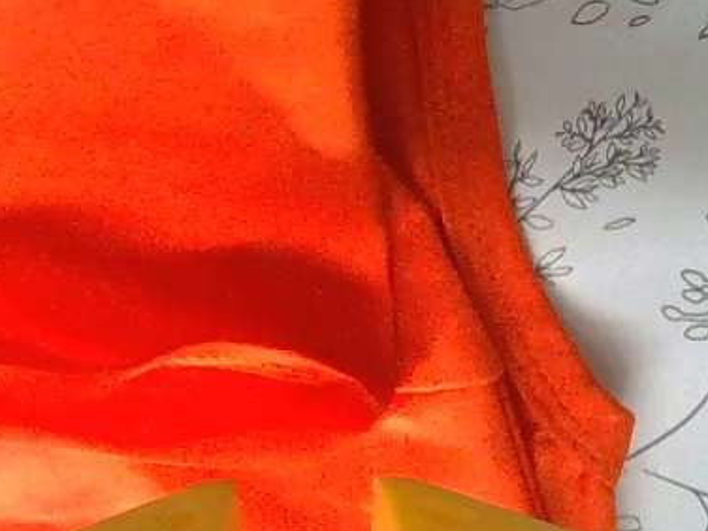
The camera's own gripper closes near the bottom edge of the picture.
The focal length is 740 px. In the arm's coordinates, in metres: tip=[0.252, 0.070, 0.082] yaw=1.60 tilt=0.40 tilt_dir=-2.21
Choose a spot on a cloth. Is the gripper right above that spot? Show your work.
Cloth: pixel (66, 162)
Where the gripper would land: (389, 367)
Offset right in the picture ≈ -0.067 m
Offset up in the picture ≈ 0.039 m
Picture right, in the arm's axes = (cos(yaw), sin(yaw)) = (cos(1.60), sin(1.60)) = (-0.029, 1.000)
Picture up, in the arm's axes = (-sin(yaw), cos(yaw)) = (-1.000, -0.029)
Move = offset right · picture right + offset up · picture up = -0.067 · (-0.029, 1.000) + 0.039 · (-1.000, -0.029) = (-0.037, -0.068) m
Target = tip + move = (0.252, 0.070) + (-0.037, -0.068) = (0.215, 0.002) m
Length of the move = √((-0.037)² + (-0.068)²) = 0.077 m
Lined up (within 0.02 m)? 0.077 ≥ 0.02, so no
